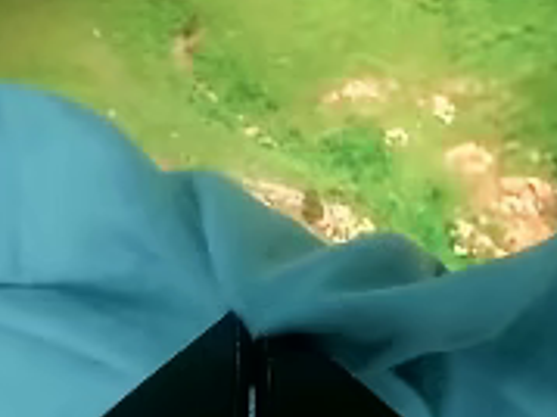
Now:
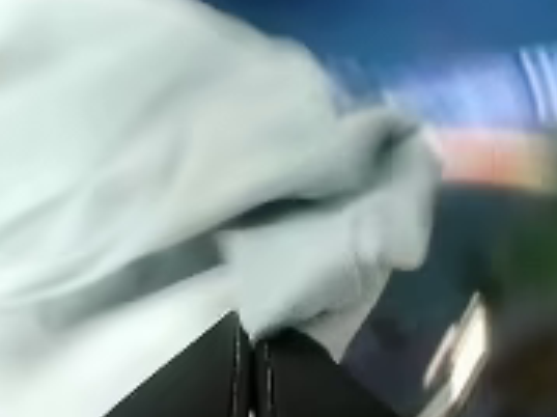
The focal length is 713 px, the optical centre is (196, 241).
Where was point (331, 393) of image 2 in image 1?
on the gripper
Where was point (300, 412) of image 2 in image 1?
on the gripper
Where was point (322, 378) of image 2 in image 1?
on the gripper
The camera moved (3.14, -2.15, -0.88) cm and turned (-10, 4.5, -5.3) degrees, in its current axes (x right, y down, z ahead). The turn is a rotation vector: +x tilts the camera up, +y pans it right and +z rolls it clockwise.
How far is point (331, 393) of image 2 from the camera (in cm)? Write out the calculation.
Match in image 1: it moves with the camera, so can't triangulate
Depth ≈ 12.5 cm
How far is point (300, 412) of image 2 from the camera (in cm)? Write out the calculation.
Match in image 1: it moves with the camera, so can't triangulate
Depth ≈ 12.2 cm
